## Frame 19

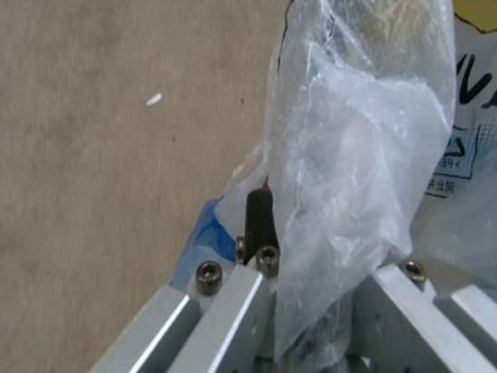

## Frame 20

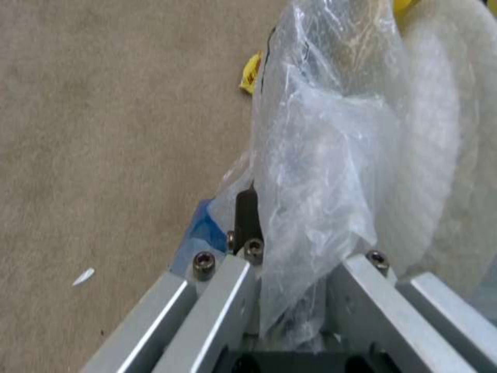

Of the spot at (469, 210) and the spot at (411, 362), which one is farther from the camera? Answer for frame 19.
The spot at (469, 210)
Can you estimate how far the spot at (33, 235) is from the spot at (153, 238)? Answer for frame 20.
17.4 cm
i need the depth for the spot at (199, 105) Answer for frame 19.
51.6 cm
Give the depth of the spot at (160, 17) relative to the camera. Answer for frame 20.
56.8 cm
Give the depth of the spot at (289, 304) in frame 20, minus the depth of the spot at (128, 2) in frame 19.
-49.2 cm
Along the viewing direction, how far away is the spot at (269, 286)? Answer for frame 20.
8.7 cm
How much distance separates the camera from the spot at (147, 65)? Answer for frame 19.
53.1 cm
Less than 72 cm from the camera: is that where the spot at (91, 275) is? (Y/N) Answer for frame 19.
Y
